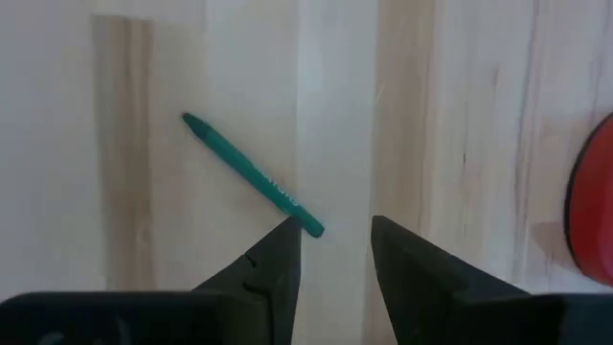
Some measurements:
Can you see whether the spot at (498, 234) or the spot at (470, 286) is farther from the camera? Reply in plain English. Between the spot at (498, 234) and the spot at (470, 286), the object deeper in the scene is the spot at (498, 234).
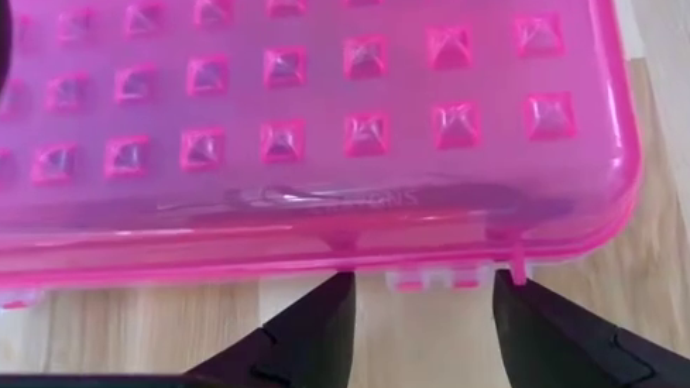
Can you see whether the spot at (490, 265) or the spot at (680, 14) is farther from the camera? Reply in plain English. Between the spot at (490, 265) and the spot at (680, 14), the object deeper in the scene is the spot at (680, 14).
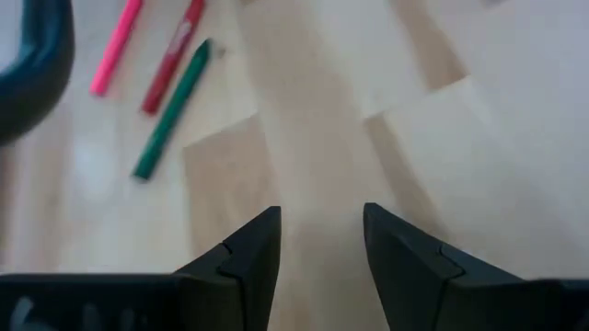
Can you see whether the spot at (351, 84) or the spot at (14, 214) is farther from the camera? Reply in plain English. Between the spot at (351, 84) and the spot at (14, 214), the object deeper in the scene is the spot at (14, 214).
